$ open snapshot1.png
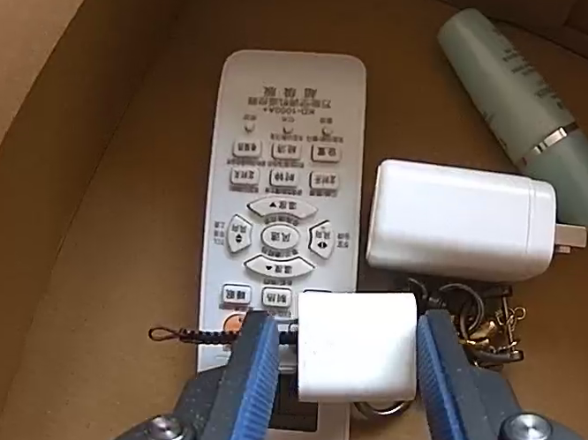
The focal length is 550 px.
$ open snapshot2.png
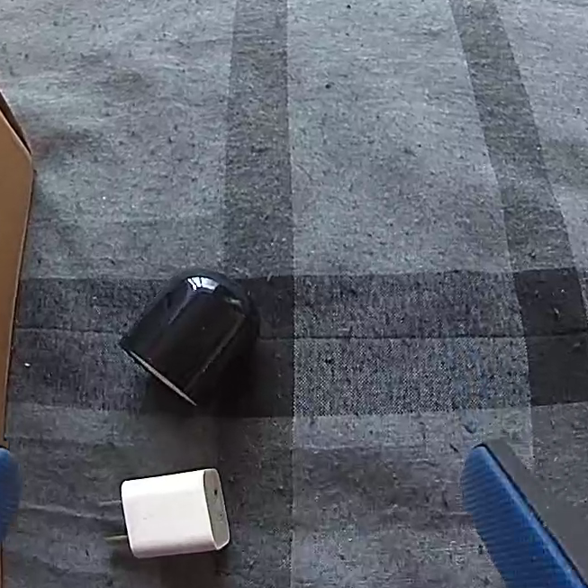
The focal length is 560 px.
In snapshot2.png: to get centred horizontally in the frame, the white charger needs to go right.
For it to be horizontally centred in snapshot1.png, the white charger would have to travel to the left.
